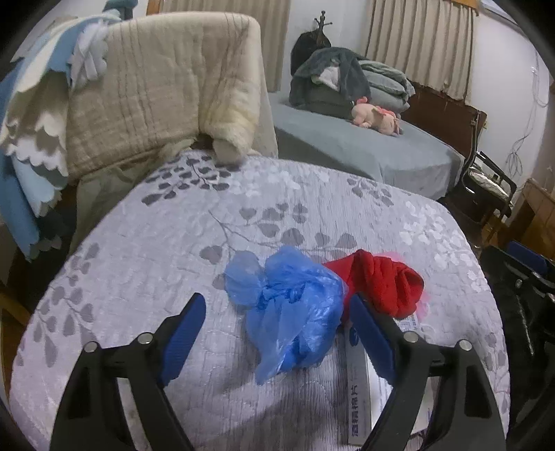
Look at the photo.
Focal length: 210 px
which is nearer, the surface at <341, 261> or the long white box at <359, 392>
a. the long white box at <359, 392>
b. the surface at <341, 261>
a.
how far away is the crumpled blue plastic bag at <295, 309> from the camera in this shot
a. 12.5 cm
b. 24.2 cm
a.
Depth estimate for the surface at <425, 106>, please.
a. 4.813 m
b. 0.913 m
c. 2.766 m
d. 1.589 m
d.
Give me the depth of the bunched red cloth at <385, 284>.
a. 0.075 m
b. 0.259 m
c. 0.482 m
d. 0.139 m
d.
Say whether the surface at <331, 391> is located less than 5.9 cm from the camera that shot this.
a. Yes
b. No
b.
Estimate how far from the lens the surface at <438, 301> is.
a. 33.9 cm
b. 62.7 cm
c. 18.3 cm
c.
